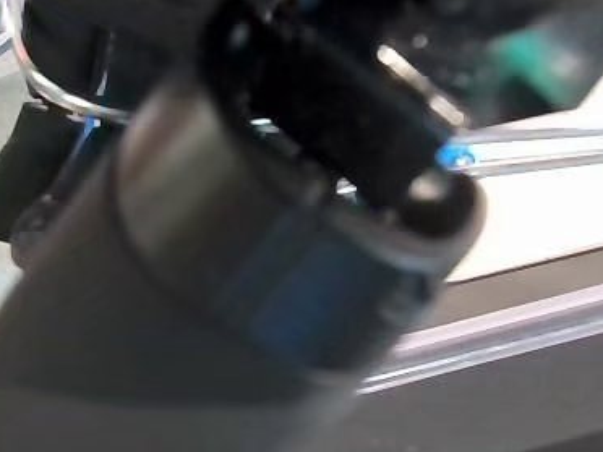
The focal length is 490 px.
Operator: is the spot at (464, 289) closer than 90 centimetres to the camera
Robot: Yes.
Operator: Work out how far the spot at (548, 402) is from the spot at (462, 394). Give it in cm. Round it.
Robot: 8
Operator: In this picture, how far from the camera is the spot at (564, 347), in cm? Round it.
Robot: 45
